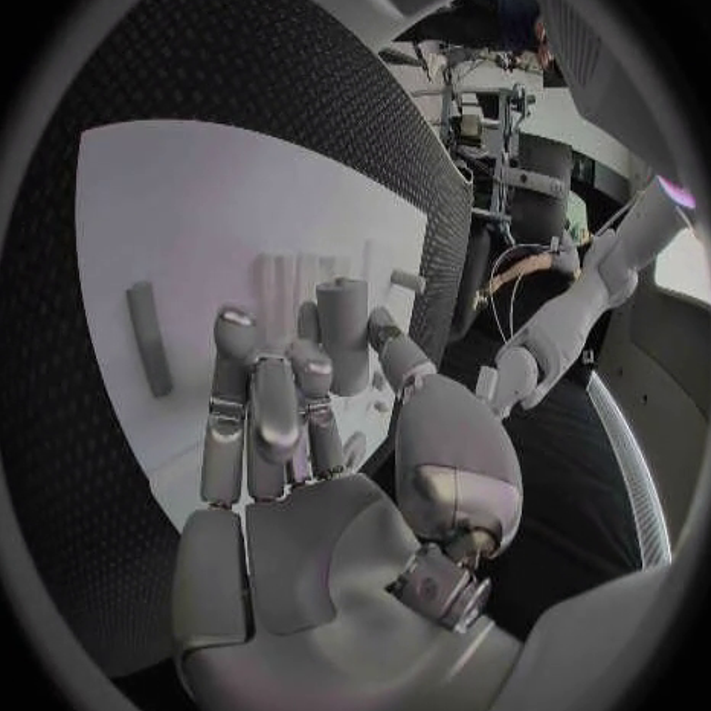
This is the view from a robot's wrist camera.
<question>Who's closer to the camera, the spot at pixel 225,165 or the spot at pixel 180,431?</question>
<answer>spot at pixel 225,165</answer>
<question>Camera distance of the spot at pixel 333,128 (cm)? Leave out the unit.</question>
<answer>13.2</answer>
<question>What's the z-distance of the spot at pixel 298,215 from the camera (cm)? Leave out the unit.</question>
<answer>13.6</answer>
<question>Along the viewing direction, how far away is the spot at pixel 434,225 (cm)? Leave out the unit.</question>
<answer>33.6</answer>
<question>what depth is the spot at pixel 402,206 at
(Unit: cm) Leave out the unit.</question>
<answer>23.5</answer>
